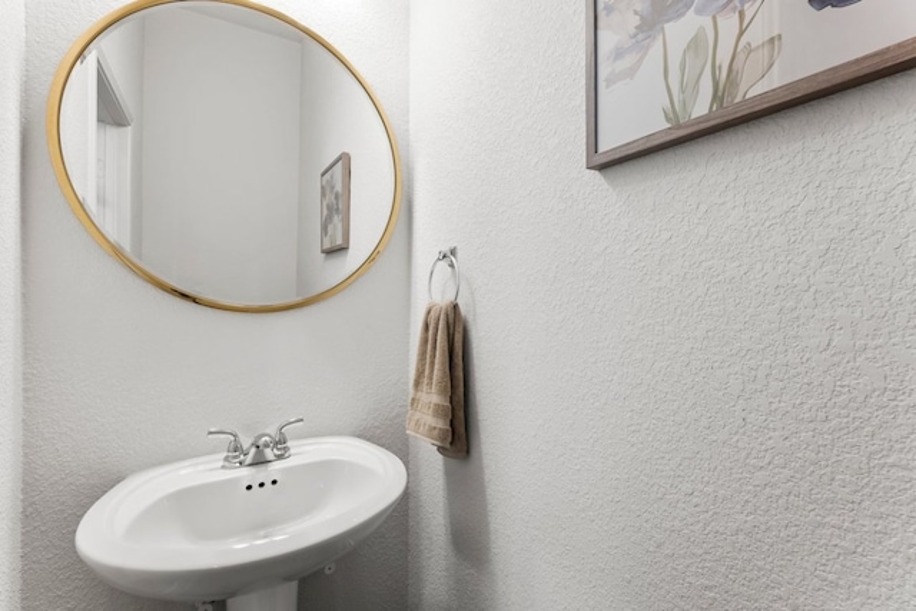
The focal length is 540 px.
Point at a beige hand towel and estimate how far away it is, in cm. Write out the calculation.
Pixel: (440, 382)
Opposite edges: (440, 304), (440, 452)
Apparent size = 452 - 304 = 148 px
Actual size ≈ 29.4 cm
Depth = focal length · actual size / apparent size = 540 · 29.4 / 148 = 107.3 cm
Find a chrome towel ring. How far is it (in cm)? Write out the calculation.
Pixel: (451, 265)
Opposite edges: (432, 299), (452, 246)
Apparent size = √((452 - 432)² + (299 - 246)²) = 57 px
Actual size ≈ 11.8 cm
Depth = focal length · actual size / apparent size = 540 · 11.8 / 57 = 111.8 cm
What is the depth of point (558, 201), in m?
0.879
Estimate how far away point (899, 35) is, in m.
0.542
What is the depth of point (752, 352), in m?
0.648
